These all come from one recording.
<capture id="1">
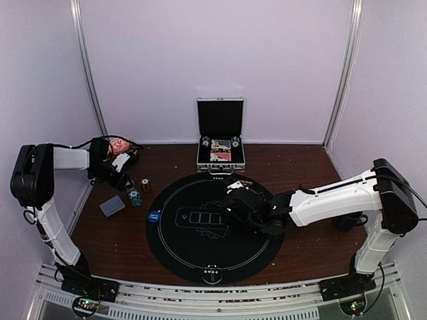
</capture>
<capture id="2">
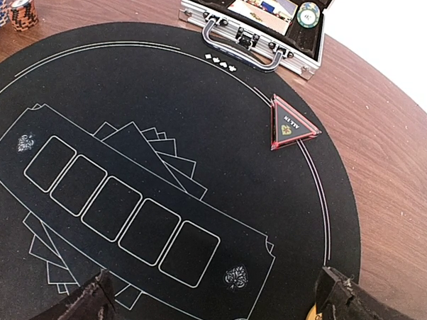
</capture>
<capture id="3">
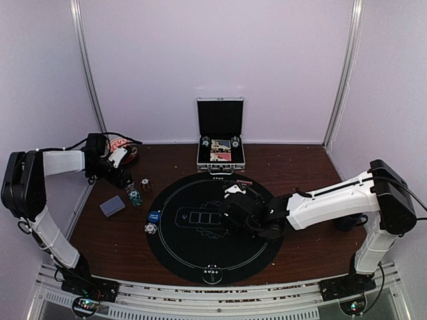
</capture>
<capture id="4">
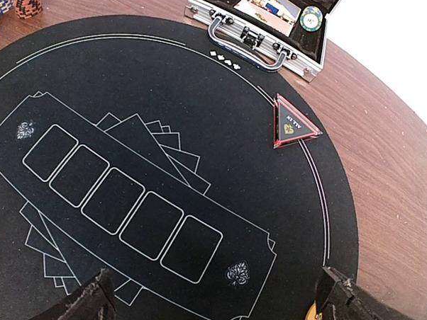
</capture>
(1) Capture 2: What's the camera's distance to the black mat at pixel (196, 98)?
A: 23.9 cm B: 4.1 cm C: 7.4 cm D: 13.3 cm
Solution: A
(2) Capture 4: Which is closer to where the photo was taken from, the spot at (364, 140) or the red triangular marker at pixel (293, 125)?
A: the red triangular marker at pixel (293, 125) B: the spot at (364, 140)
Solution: A
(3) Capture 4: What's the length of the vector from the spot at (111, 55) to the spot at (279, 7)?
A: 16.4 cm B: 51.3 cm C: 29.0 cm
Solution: C
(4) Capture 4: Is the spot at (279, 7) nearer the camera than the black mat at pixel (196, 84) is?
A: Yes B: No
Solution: B
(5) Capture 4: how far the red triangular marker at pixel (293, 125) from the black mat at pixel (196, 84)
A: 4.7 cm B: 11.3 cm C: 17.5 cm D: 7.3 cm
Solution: B
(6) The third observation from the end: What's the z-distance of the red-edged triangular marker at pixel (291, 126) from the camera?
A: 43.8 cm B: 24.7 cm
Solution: B
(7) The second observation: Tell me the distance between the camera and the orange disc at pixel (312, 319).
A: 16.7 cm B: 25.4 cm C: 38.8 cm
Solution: A
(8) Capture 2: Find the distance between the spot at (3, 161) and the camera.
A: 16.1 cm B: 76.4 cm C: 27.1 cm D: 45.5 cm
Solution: A
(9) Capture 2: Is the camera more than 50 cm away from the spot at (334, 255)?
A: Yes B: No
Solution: B
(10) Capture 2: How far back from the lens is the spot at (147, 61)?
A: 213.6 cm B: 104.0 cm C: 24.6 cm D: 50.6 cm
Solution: C
